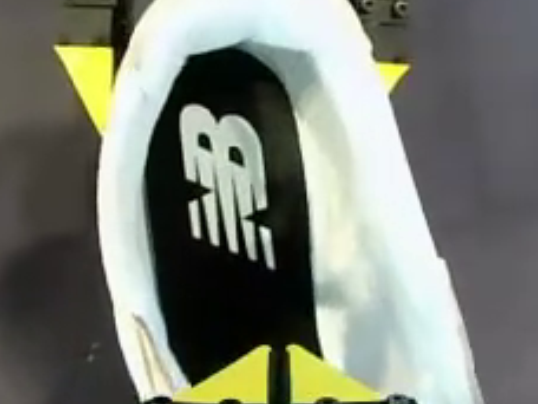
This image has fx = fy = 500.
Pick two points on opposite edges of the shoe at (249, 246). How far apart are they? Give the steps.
Actual size ~ 8.5 cm
Endpoints: (109, 287), (419, 198)
Apparent size = sqrt((419 - 109)**2 + (287 - 198)**2) = 323 px
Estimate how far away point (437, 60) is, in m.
0.232
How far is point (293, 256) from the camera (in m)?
0.178
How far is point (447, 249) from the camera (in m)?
0.224
